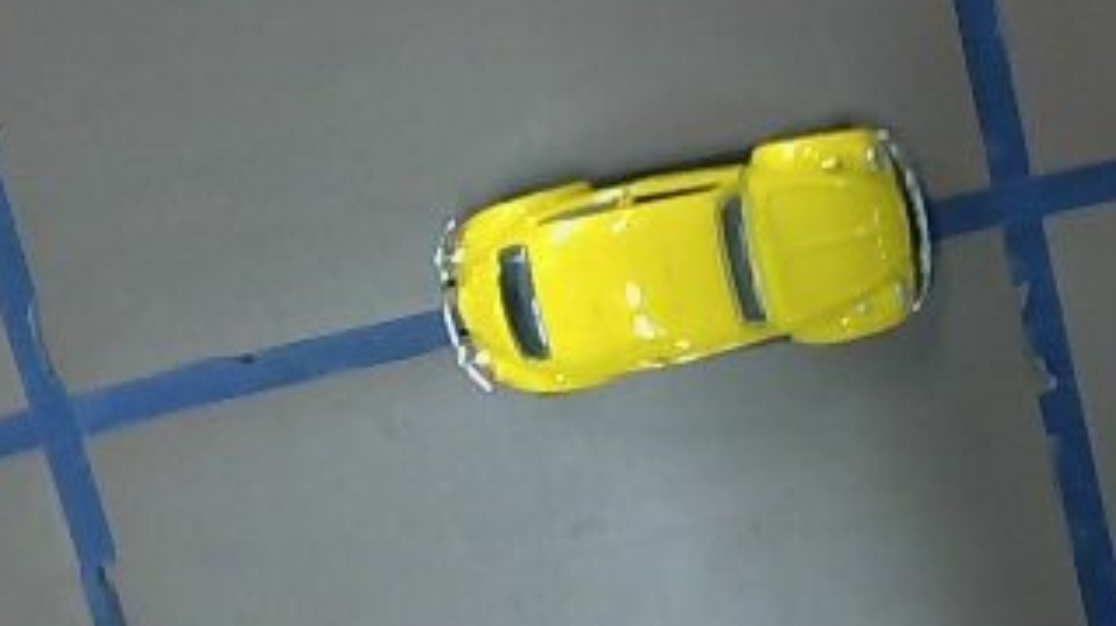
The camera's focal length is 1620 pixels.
[request] Let's figure out how wide the car at pixel [578, 285] is.
A: 5.9 cm
B: 9.0 cm
C: 3.9 cm
[reply] C
[request] What would a ruler say the car at pixel [578, 285] is, lengthwise?
A: 10.6 cm
B: 18.1 cm
[reply] A
